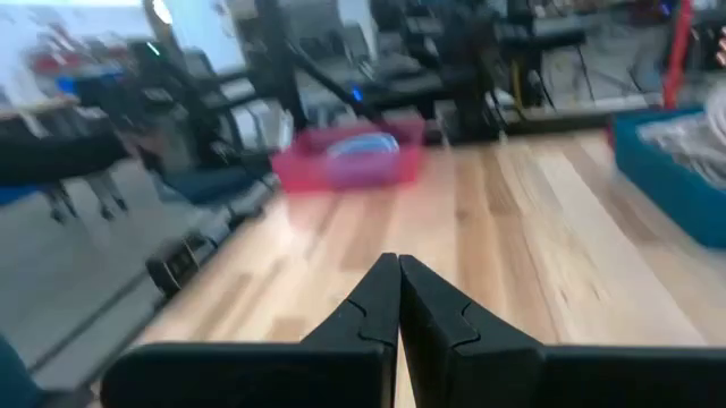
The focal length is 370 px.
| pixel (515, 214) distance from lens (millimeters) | 467 |
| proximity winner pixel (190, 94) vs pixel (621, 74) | pixel (190, 94) |
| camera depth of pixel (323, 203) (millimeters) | 601 |
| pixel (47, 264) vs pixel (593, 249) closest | pixel (593, 249) |
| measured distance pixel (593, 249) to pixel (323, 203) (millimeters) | 380 |
